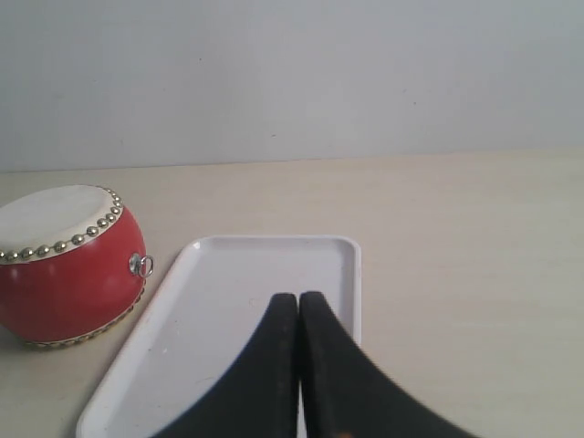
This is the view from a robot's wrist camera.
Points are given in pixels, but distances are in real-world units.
Input: Tell me the distance between the spot at pixel 168,151 and the spot at pixel 307,391.
Output: Roughly 64.1 cm.
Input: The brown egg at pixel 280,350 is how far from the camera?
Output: The camera can't see the brown egg from here.
Input: Camera distance of the tray at pixel 229,300?
Output: Its depth is about 42.0 cm.
